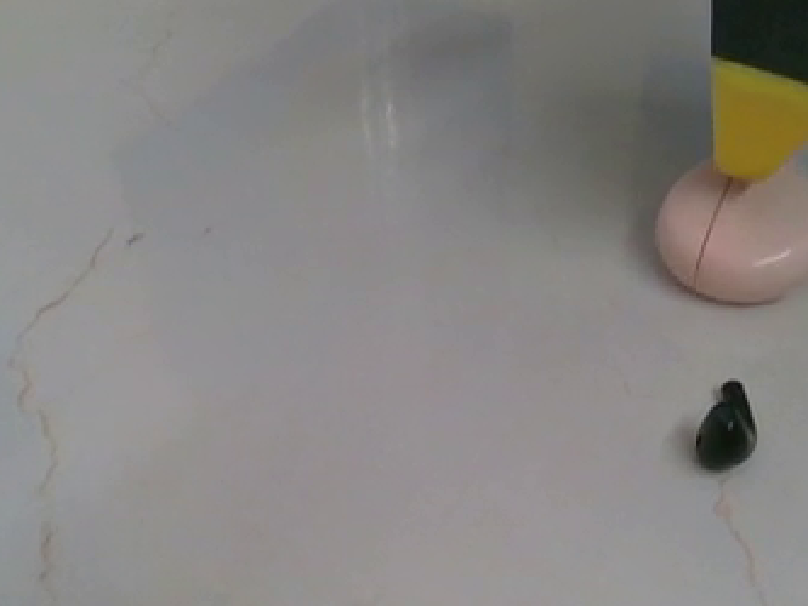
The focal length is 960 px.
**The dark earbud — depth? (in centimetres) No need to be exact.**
23 cm

